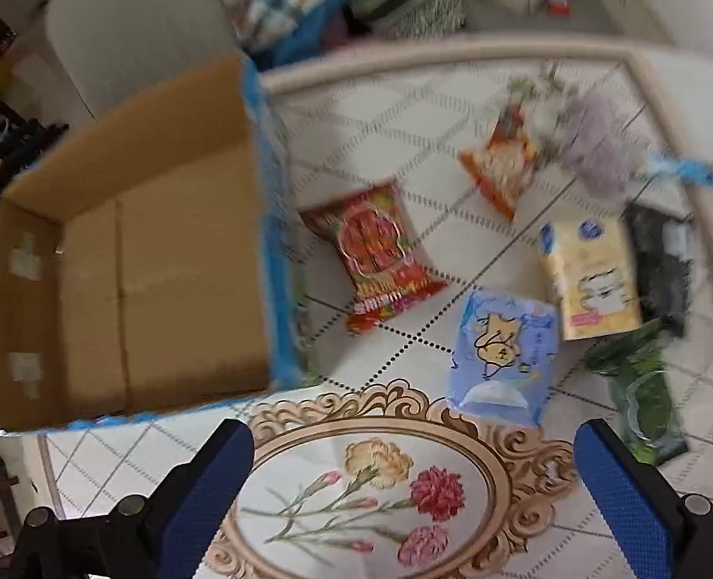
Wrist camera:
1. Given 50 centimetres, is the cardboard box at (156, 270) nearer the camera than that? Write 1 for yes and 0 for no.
1
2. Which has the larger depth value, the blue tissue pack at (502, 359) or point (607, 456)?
Looks like the blue tissue pack at (502, 359).
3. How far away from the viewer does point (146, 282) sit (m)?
0.333 metres.
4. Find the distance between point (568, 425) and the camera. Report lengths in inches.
It's roughly 10.3 inches from the lens.
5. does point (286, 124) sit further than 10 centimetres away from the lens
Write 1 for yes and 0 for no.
1
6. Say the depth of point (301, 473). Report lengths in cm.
It's 28.7 centimetres away.
